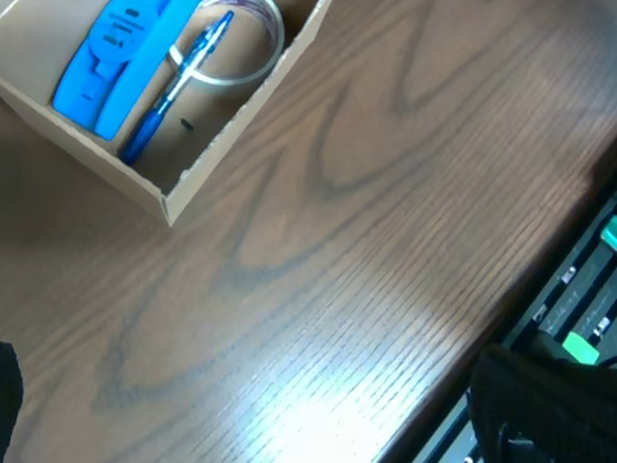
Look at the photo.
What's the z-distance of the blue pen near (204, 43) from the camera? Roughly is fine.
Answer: ~361 mm
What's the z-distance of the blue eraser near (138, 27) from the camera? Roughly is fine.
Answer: ~336 mm
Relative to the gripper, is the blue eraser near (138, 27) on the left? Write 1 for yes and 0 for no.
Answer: 1
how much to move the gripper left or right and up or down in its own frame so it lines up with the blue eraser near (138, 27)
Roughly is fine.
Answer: left by 70 mm, up by 29 mm
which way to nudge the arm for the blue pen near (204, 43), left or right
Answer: left
